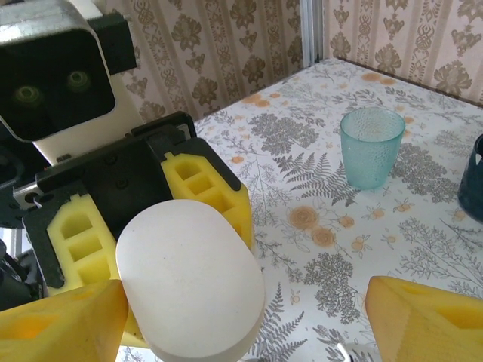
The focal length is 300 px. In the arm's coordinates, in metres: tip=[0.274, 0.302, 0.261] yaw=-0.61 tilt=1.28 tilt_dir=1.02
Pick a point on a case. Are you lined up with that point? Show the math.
Case: at (189, 280)
Where the gripper would land if lowered straight down: (247, 293)
Error right in the picture ≈ -0.015 m
Error up in the picture ≈ 0.001 m
Picture right, in the arm's axes = (cos(yaw), sin(yaw)) = (cos(-0.61), sin(-0.61)) = (0.820, -0.573)
Picture up, in the arm's axes = (-sin(yaw), cos(yaw)) = (0.573, 0.820)
Move = error right * picture right + error up * picture up = -0.015 * (0.820, -0.573) + 0.001 * (0.573, 0.820) = (-0.012, 0.009) m
Goal = tip + move = (0.274, 0.302) + (-0.012, 0.009) = (0.262, 0.311) m
Length of the move = sqrt((-0.012)^2 + 0.009^2) = 0.015 m
Lined up (within 0.02 m)? 0.015 < 0.02, so yes
